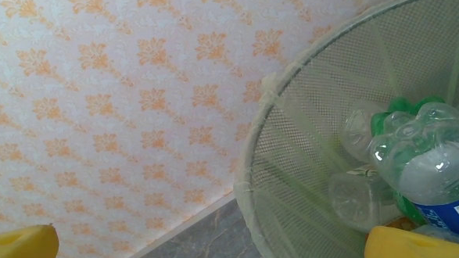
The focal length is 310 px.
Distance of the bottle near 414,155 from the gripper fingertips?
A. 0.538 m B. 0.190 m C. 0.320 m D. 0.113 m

B

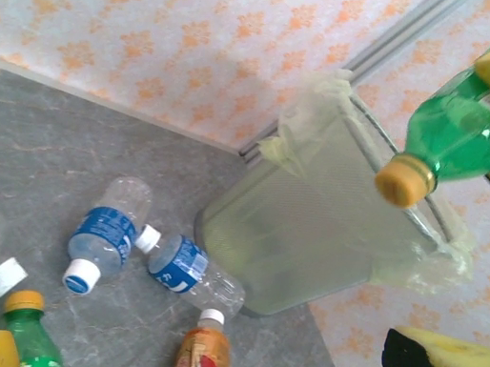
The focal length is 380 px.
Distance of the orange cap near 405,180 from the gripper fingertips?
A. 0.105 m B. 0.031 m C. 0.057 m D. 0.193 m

D

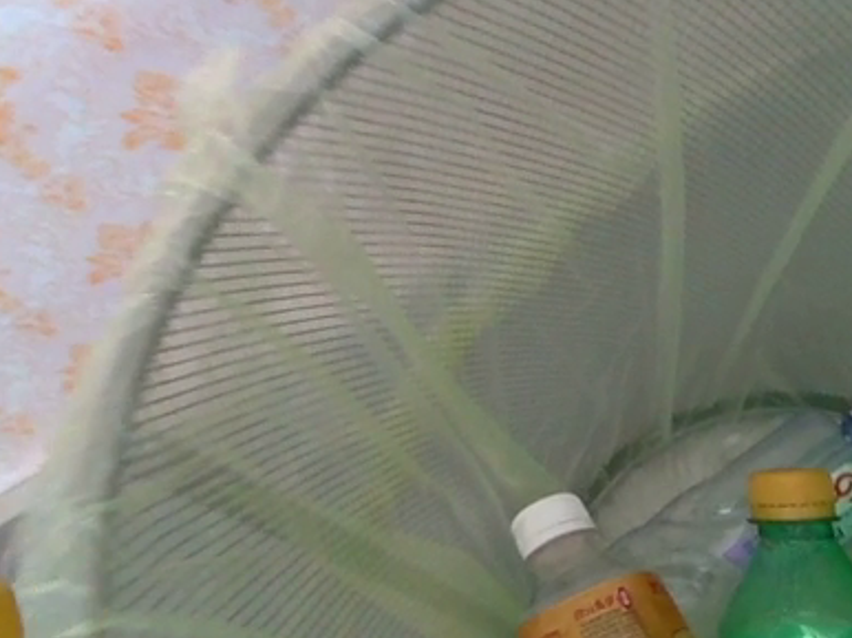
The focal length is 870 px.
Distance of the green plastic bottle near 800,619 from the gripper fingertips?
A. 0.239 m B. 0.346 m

A

